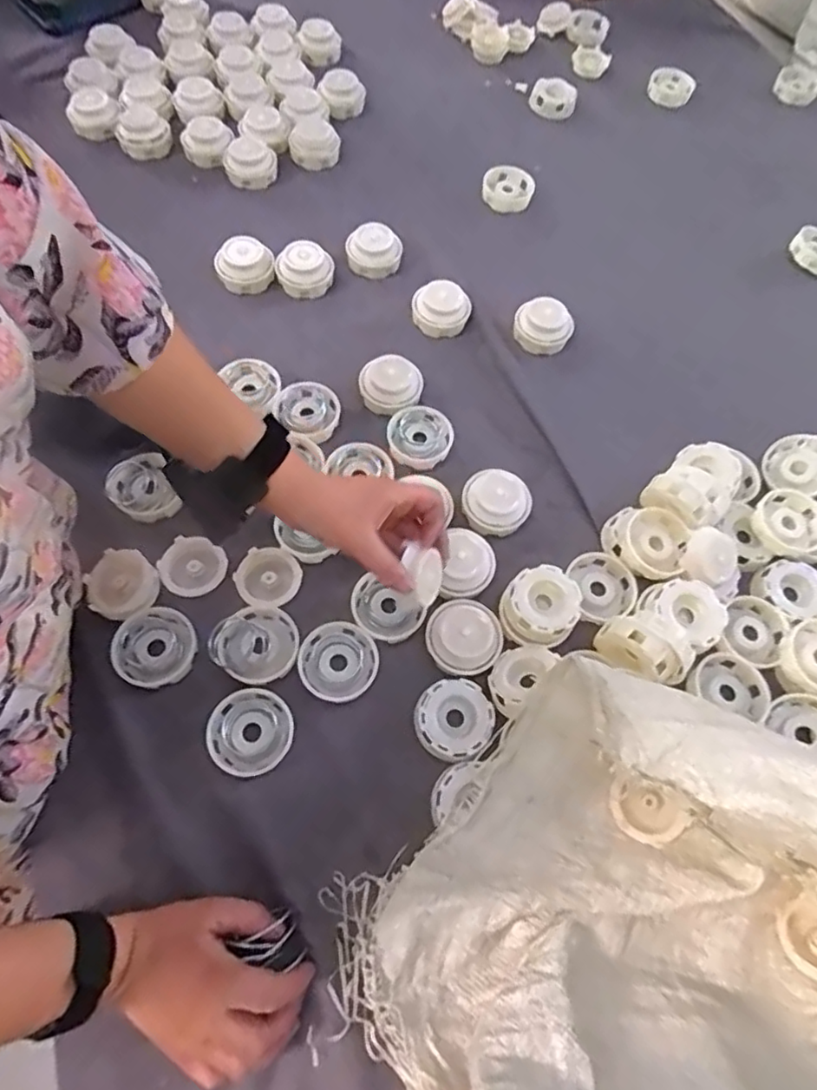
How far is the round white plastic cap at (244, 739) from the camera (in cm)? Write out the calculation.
Opposite edges: (249, 688), (249, 778)
Actual span ≈ 6.8 cm
Span in the image = 778 - 688 = 90 px
Focal length ≈ 610 px
Depth = focal length × actual span / span in the image = 610 × 6.8 / 90 = 46.1 cm
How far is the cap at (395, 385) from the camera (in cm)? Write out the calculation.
Opposite edges: (358, 385), (424, 385)
Actual span ≈ 6.5 cm
Span in the image = 424 - 358 = 66 px
Depth = focal length × actual span / span in the image = 610 × 6.5 / 66 = 60.1 cm
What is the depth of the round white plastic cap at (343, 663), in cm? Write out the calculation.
Opposite edges: (296, 663), (379, 663)
Actual span ≈ 6.6 cm
Span in the image = 379 - 296 = 83 px
Depth = focal length × actual span / span in the image = 610 × 6.6 / 83 = 48.5 cm
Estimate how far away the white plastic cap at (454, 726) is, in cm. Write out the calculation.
Opposite edges: (454, 678), (454, 763)
Actual span ≈ 6.6 cm
Span in the image = 763 - 678 = 85 px
Depth = focal length × actual span / span in the image = 610 × 6.6 / 85 = 47.4 cm
